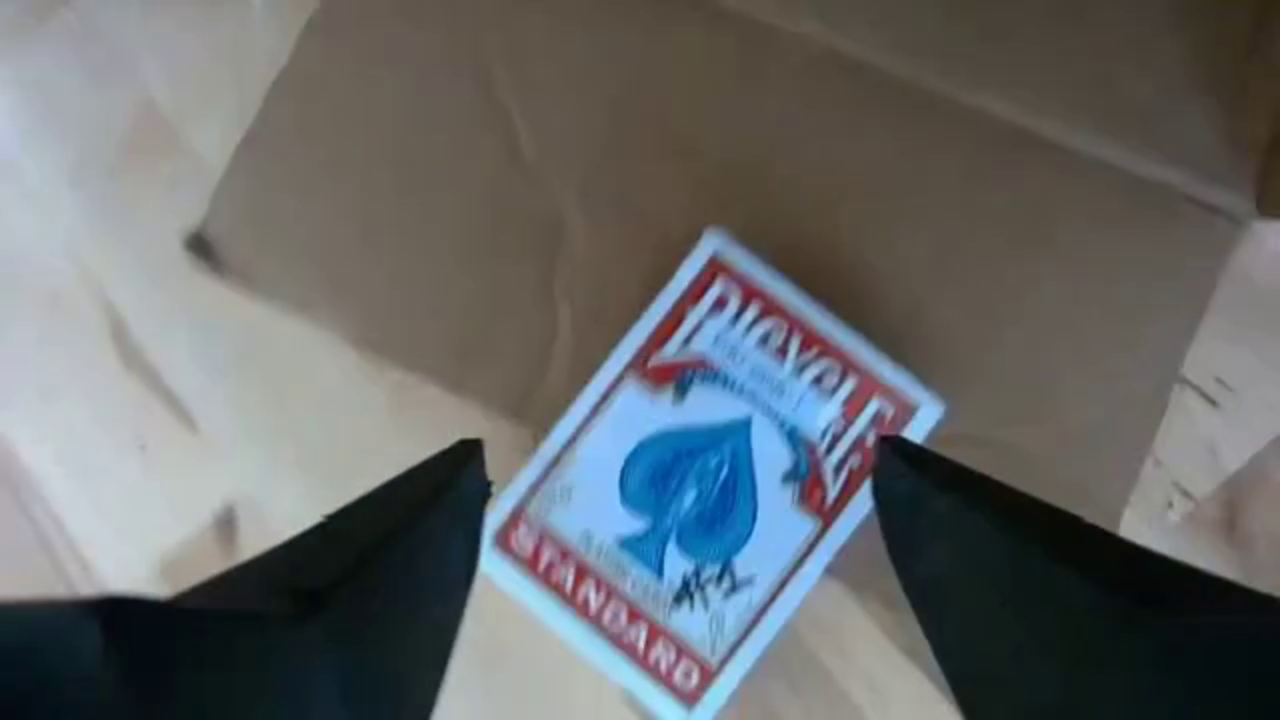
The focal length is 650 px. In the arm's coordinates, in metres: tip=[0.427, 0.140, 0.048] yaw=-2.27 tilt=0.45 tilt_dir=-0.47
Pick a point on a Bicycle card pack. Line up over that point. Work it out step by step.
Bicycle card pack: at (713, 471)
Where the gripper would land: (706, 456)
Offset right in the image ≈ 0.001 m
Offset up in the image ≈ -0.003 m
Image right, in the arm's axes = (cos(yaw), sin(yaw)) = (cos(-2.27), sin(-2.27)) = (-0.644, -0.765)
Image up, in the arm's axes = (-sin(yaw), cos(yaw)) = (0.765, -0.644)
Move = offset right * image right + offset up * image up = 0.001 * (-0.644, -0.765) + (-0.003) * (0.765, -0.644) = (-0.003, 0.001) m
New position = tip + move = (0.427, 0.140) + (-0.003, 0.001) = (0.424, 0.141) m
Length of the move = sqrt((-0.003)^2 + 0.001^2) = 0.003 m
Already lined up (within 0.02 m)? 0.003 < 0.02, so yes
